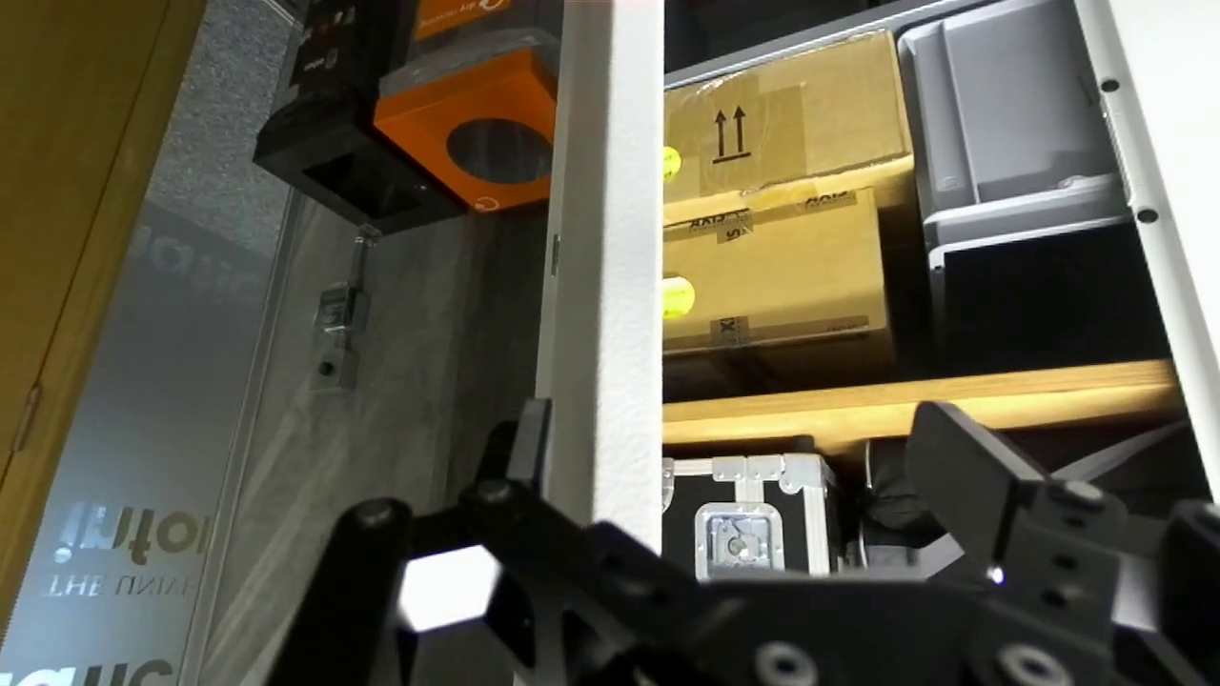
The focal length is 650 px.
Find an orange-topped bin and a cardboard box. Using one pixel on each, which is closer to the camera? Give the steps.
Orange-topped bin: pixel (463, 115), depth: about 112.2 cm
Cardboard box: pixel (773, 289), depth: about 83.7 cm
Compare the depths: 83.7 < 112.2
Answer: cardboard box
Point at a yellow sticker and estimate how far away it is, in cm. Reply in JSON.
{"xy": [683, 296], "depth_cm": 88.4}
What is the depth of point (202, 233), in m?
1.505
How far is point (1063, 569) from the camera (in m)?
0.089
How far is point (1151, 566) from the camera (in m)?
0.108
